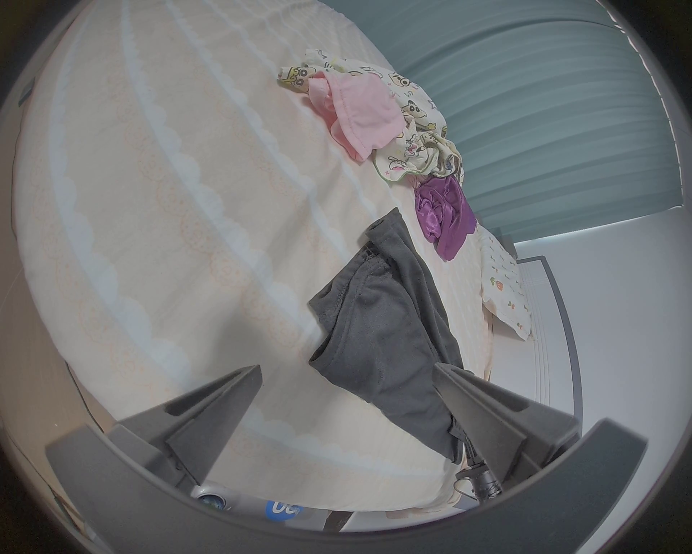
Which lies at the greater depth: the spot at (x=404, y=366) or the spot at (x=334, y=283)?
The spot at (x=404, y=366)

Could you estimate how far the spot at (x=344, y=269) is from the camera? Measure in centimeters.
17.3cm

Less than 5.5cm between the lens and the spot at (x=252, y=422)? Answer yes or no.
No

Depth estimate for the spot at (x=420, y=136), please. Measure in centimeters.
28.2cm

